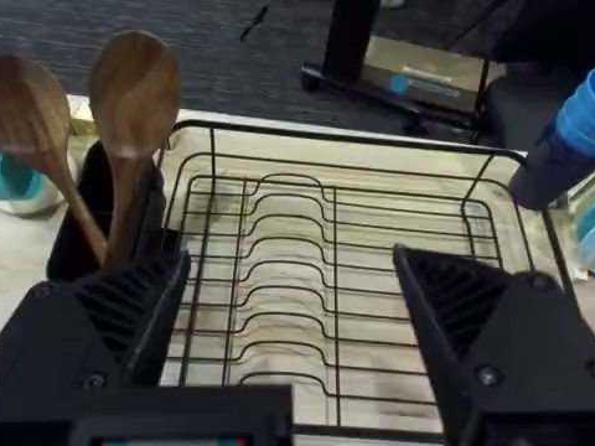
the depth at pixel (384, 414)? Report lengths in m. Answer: Approx. 0.444 meters
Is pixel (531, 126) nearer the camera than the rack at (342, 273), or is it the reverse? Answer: The rack at (342, 273)
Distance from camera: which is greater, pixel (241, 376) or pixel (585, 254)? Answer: Pixel (585, 254)
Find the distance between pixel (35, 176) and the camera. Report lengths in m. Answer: Approx. 0.482 meters
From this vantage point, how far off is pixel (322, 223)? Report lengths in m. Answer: Approx. 0.549 meters
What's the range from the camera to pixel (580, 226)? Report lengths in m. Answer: Approx. 0.526 meters
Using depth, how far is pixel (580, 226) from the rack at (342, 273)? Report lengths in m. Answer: Approx. 0.277 meters
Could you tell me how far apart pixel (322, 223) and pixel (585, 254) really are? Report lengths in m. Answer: Approx. 0.302 meters
